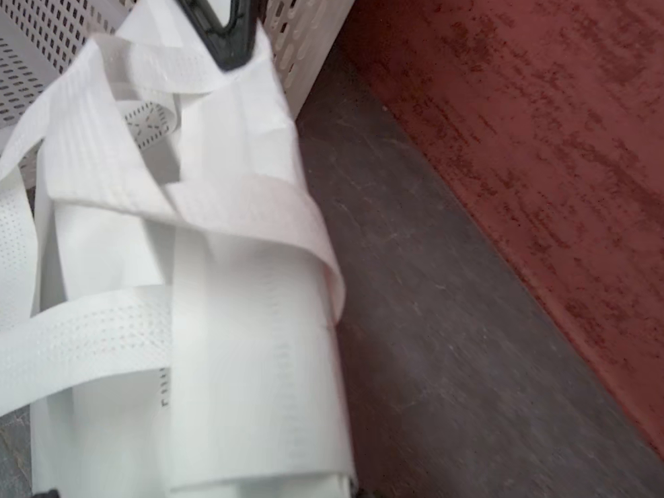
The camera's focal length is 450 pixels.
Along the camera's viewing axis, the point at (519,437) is 45.5 cm out.
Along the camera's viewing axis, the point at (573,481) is 45.5 cm out.
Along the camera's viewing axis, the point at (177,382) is 10.7 cm out.
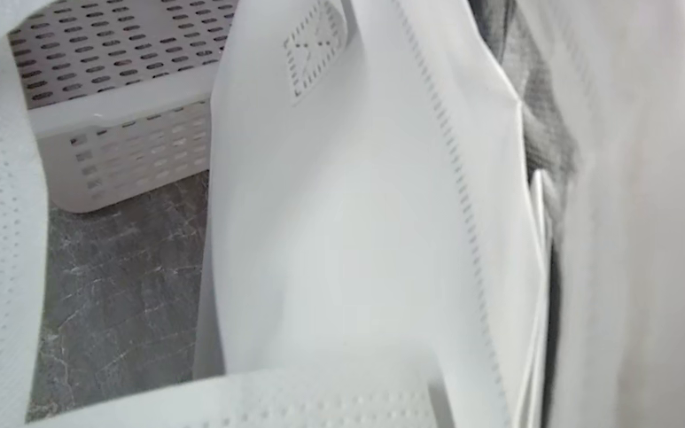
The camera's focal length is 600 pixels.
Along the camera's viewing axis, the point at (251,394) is 10.2 cm out.
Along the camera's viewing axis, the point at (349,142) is 14.4 cm out.
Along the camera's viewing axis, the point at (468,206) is 9.6 cm out.
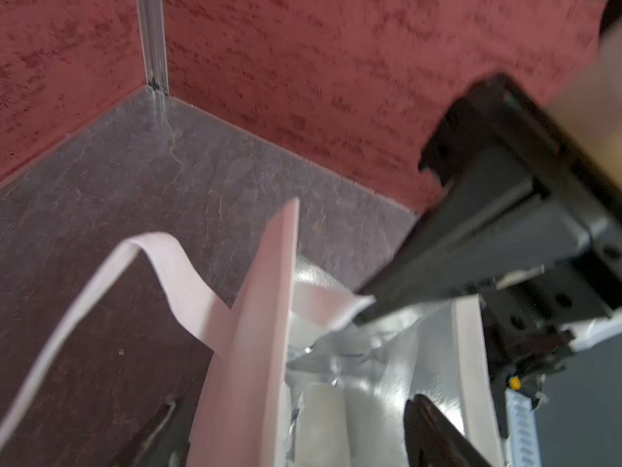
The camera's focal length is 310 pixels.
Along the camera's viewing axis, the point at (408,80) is 56.3 cm out.
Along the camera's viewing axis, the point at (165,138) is 57.9 cm out.
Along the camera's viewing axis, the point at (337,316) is 11.9 cm out.
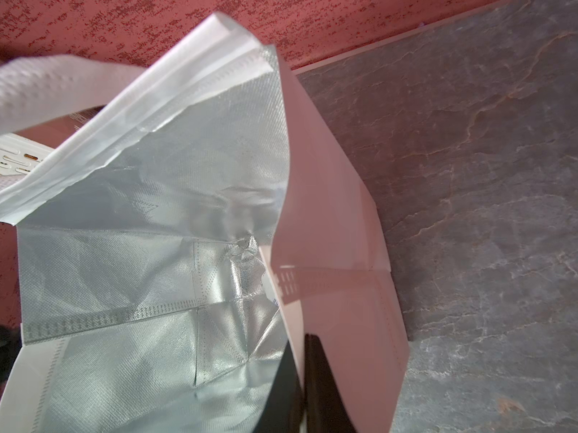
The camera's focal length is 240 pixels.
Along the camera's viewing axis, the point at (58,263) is 20.1 cm out.
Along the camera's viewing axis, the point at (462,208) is 28.0 cm out.
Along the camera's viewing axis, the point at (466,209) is 27.7 cm out.
